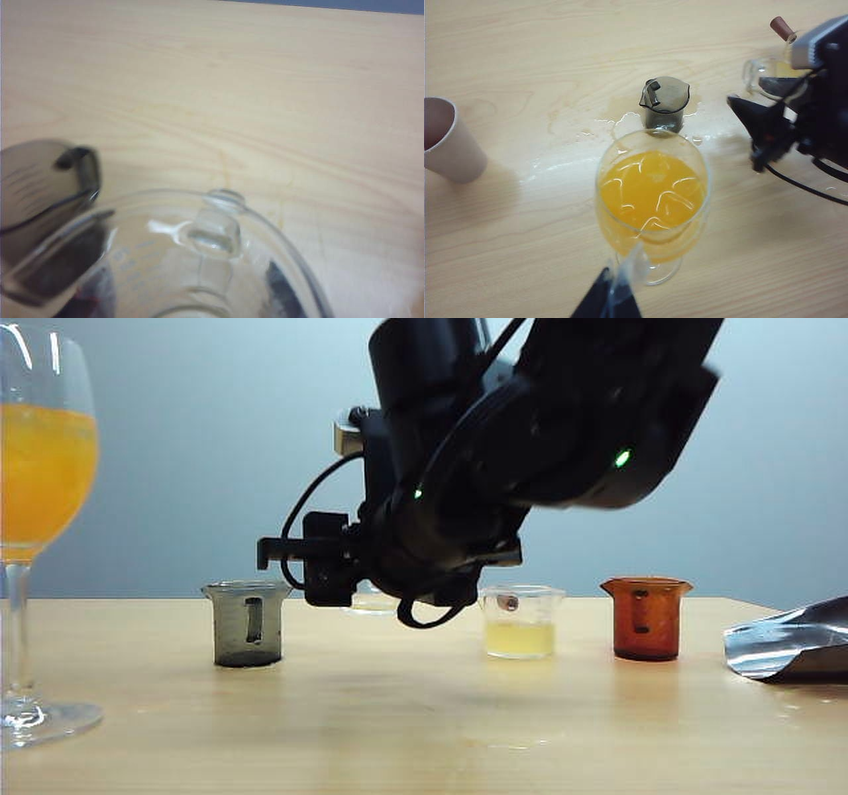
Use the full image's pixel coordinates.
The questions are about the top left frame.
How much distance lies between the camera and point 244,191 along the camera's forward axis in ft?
0.697

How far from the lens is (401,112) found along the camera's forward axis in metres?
0.276

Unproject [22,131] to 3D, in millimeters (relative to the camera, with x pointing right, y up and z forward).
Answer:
(-177, 24, 278)

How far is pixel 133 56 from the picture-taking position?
1.293ft

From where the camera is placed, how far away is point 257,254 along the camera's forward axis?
17.8cm

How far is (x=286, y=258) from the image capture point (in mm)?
175

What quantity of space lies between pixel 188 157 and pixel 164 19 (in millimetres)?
344

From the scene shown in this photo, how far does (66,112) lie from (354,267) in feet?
0.923

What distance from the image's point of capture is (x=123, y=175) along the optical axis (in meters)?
0.230

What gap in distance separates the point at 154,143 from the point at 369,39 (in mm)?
323

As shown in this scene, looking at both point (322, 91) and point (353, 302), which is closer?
point (353, 302)

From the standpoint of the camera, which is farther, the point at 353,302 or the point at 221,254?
the point at 221,254

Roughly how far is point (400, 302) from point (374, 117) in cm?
16.9

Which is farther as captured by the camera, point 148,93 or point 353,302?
point 148,93

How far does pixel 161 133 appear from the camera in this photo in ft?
0.880

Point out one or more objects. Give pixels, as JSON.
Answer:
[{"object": "clear measuring cup", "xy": [205, 266]}]

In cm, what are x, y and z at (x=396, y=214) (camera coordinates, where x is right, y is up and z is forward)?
(11.5, -3.6, 19.3)

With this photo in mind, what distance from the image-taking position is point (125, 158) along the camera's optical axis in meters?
0.245
